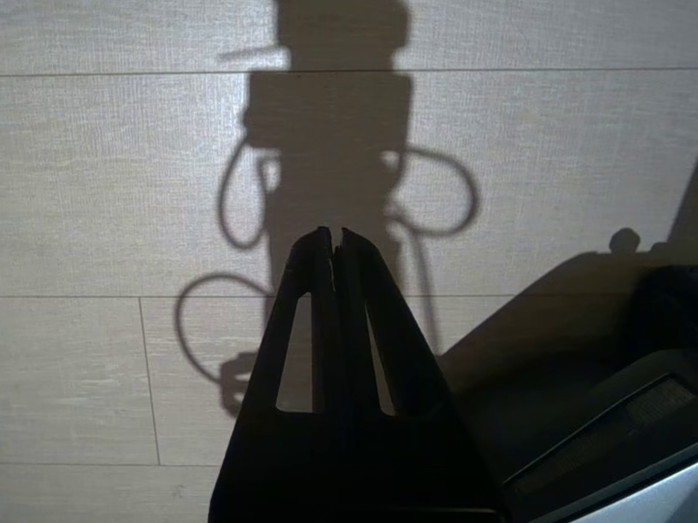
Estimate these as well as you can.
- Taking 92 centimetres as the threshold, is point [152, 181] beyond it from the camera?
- no
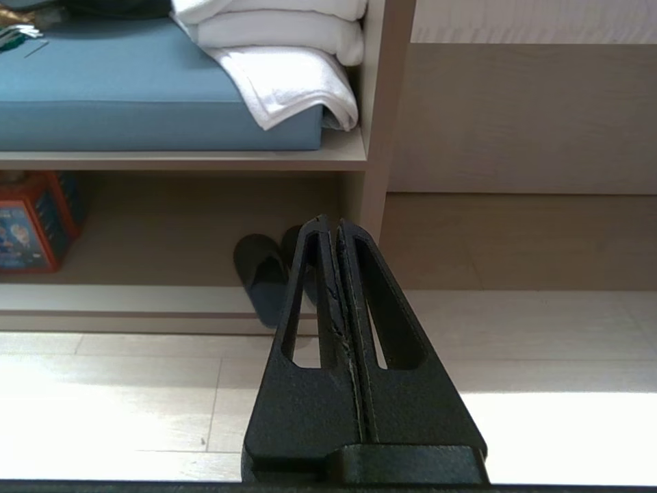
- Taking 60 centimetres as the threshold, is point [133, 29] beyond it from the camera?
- yes
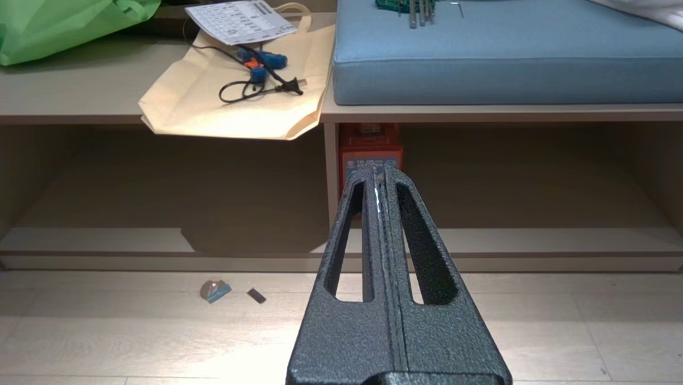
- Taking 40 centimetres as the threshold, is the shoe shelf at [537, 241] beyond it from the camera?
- yes
